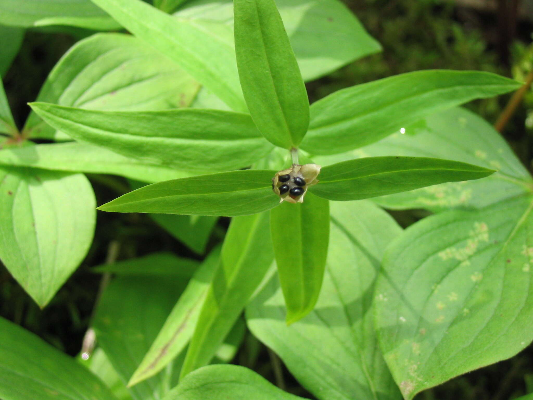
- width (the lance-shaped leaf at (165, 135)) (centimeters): 0.9
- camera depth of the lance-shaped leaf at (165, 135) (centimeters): 10.1
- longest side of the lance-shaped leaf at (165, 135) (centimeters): 3.9
